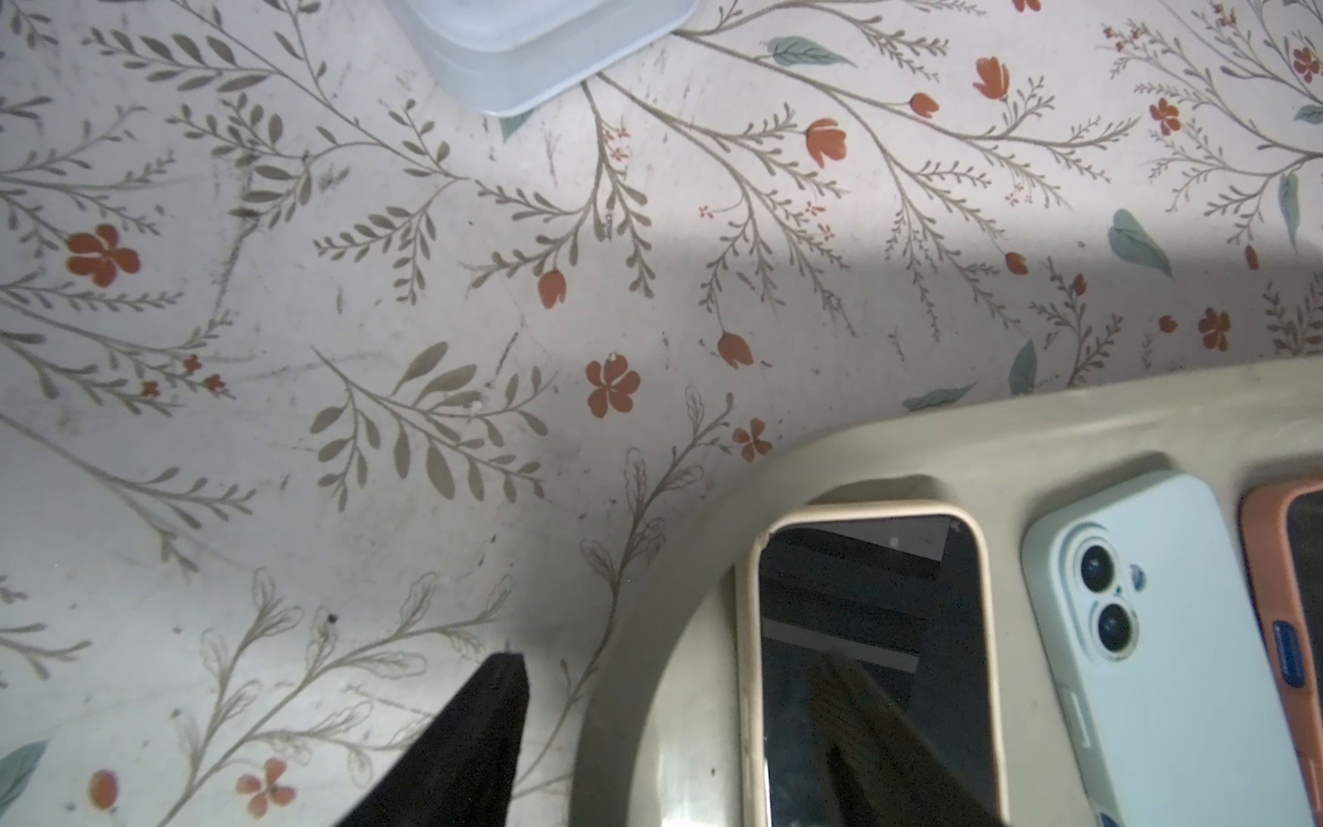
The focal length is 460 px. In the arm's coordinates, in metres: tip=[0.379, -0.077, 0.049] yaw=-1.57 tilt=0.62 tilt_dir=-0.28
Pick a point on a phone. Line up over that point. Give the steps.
Phone: at (861, 581)
Going straight down, the gripper lands at: (635, 620)
Gap right in the image ≈ 0.061 m
Gap up in the image ≈ 0.011 m
Image right, in the arm's axes = (cos(yaw), sin(yaw)) = (cos(-1.57), sin(-1.57)) = (0.001, -1.000)
Image up, in the arm's axes = (-sin(yaw), cos(yaw)) = (1.000, 0.001)
Move = gap right × image right + gap up × image up = 0.061 × (0.001, -1.000) + 0.011 × (1.000, 0.001) = (0.011, -0.061) m
New position = tip + move = (0.379, -0.077) + (0.011, -0.061) = (0.390, -0.138) m
Length of the move = √(0.011² + (-0.061)²) = 0.062 m
Lined up before moving (within 0.02 m)? 0.062 ≥ 0.02, so no
